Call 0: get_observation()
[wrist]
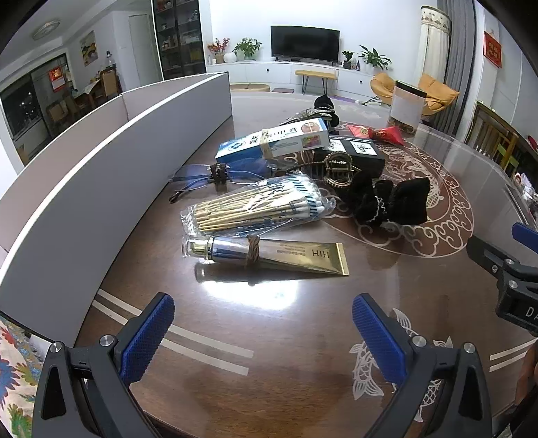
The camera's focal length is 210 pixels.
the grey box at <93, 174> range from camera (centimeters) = 13.9
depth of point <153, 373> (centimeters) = 11.3
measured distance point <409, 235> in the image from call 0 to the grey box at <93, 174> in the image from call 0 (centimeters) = 32.8
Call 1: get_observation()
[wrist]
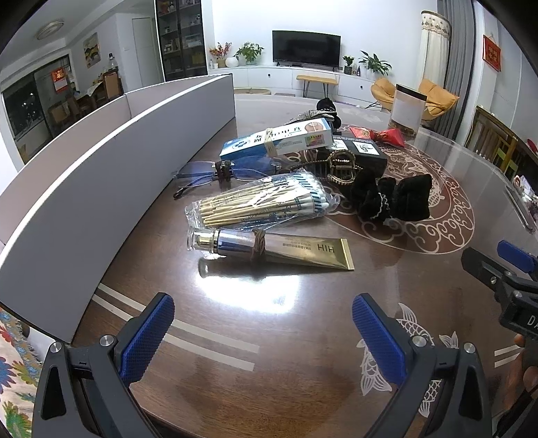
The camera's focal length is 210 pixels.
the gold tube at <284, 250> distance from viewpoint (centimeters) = 16.9
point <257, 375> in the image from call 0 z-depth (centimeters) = 12.0
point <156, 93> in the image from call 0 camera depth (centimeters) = 39.0
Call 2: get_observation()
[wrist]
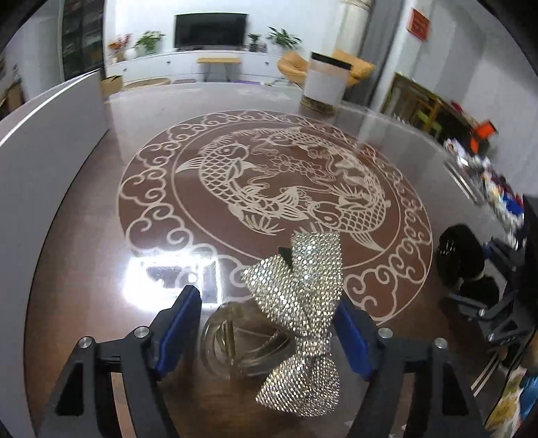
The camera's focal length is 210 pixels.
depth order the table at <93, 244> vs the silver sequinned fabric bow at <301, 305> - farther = table
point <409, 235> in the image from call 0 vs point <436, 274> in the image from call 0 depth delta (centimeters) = 3.7
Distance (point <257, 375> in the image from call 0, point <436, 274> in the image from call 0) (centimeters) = 20.2
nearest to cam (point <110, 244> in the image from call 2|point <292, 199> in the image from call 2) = point <110, 244> in the image from call 2
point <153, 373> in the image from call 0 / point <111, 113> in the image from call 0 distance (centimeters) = 56.2
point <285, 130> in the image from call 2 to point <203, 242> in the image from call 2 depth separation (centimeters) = 13.0
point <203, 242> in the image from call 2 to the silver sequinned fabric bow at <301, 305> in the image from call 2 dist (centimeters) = 7.9
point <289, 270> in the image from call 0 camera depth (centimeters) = 18.0
